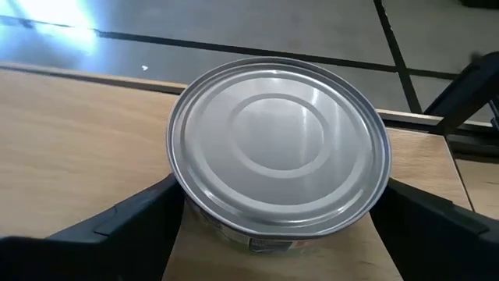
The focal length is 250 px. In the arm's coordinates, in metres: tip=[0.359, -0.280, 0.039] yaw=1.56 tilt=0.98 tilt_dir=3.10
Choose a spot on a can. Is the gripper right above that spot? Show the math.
Can: pixel (279, 154)
Where the gripper would land: (277, 183)
Gap right in the image: about -0.002 m
Gap up in the image: about 0.002 m
Image right, in the arm's axes = (cos(yaw), sin(yaw)) = (cos(1.56), sin(1.56)) = (0.011, 1.000)
Image up, in the arm's axes = (-sin(yaw), cos(yaw)) = (-1.000, 0.011)
Move = gap right * image right + gap up * image up = -0.002 * (0.011, 1.000) + 0.002 * (-1.000, 0.011) = (-0.002, -0.002) m
Target = tip + move = (0.359, -0.280) + (-0.002, -0.002) = (0.357, -0.282) m
Distance to move = sqrt((-0.002)^2 + (-0.002)^2) = 0.003 m
Lined up (within 0.02 m)? 0.003 < 0.02, so yes
